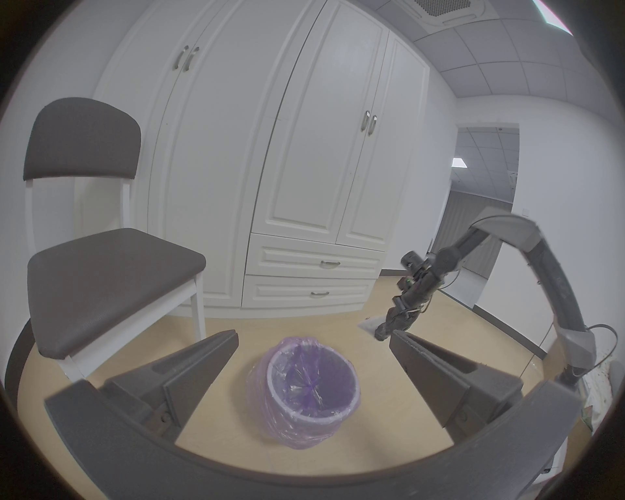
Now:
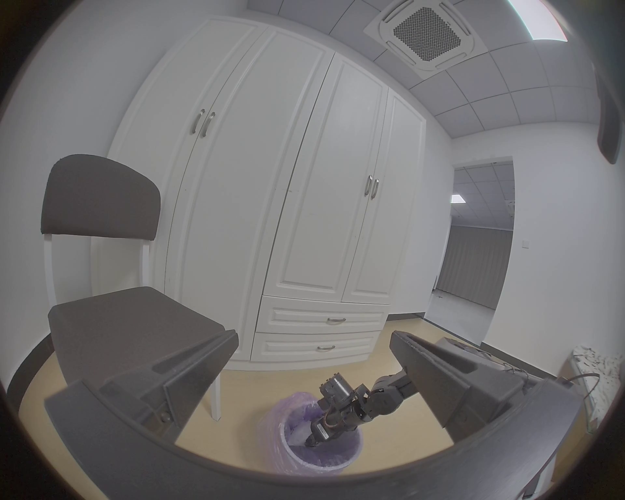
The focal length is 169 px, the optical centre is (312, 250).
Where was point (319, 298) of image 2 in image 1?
[312, 238]
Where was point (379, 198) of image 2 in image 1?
[377, 136]
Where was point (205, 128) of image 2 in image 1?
[188, 63]
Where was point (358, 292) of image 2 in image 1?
[354, 234]
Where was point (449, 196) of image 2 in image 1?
[450, 157]
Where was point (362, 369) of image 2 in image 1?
[357, 318]
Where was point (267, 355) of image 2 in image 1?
[258, 300]
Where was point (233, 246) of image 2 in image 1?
[218, 179]
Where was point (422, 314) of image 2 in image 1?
hidden
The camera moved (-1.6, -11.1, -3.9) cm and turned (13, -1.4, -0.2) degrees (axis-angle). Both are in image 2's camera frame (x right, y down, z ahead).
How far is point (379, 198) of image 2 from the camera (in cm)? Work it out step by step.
In image 1: (377, 136)
Lens distortion: too large to triangulate
Depth ≈ 82.7 cm
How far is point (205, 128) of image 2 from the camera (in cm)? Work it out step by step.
In image 1: (188, 63)
Lens distortion: too large to triangulate
Depth ≈ 48.2 cm
